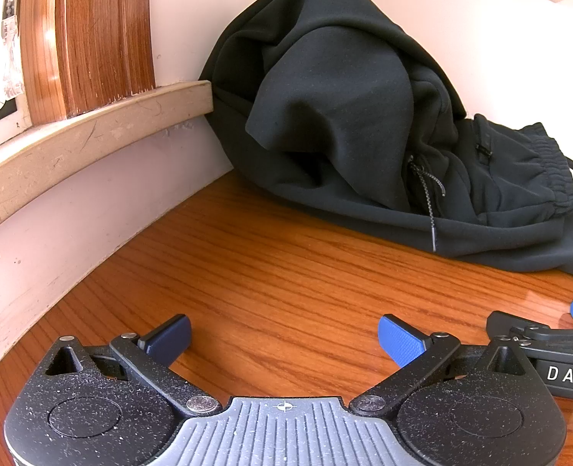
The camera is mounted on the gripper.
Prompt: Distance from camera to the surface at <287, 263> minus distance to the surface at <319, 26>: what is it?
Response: ~0.073 m

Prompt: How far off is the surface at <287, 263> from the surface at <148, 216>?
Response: ~0.137 m

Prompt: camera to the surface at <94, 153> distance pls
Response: ~0.140 m

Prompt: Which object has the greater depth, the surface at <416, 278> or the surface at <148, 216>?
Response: the surface at <148, 216>

